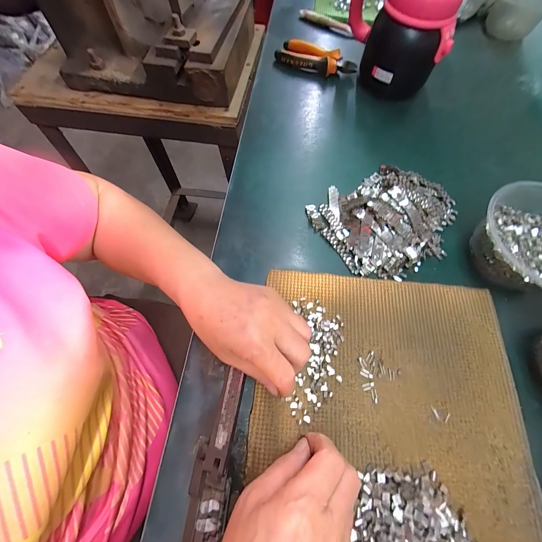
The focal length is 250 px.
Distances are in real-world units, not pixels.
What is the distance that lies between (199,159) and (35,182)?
1.167 m

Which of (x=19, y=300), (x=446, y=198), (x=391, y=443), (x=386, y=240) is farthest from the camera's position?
(x=446, y=198)

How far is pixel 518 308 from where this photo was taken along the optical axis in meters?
0.306

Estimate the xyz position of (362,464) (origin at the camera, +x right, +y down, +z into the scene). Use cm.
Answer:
(8.4, 17.7, 22.8)

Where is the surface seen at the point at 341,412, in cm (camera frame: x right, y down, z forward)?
(7.0, 13.9, 24.4)

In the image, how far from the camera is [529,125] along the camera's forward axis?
0.425 m

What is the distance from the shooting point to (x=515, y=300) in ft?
1.011

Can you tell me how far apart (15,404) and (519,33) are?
0.921 meters

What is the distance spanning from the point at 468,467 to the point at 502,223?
0.893ft

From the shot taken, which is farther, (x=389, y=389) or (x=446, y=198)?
(x=446, y=198)

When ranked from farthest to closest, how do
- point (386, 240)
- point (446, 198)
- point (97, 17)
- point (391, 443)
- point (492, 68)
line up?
point (492, 68) → point (97, 17) → point (446, 198) → point (386, 240) → point (391, 443)

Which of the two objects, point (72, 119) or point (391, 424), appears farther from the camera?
point (72, 119)

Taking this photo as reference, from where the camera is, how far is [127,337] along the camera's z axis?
0.339m

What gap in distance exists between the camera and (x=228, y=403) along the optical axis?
0.236 metres

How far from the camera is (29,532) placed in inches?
6.13

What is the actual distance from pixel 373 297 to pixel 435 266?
10.5cm

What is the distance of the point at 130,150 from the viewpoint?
136.8 centimetres

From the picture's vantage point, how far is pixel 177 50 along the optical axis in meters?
0.378

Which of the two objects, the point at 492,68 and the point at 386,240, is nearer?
the point at 386,240

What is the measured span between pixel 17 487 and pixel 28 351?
8.1 cm

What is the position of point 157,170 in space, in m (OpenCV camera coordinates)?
(-0.647, -0.572, 1.438)

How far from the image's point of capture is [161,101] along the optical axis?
0.436 m

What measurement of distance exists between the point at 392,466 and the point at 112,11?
67.7 cm
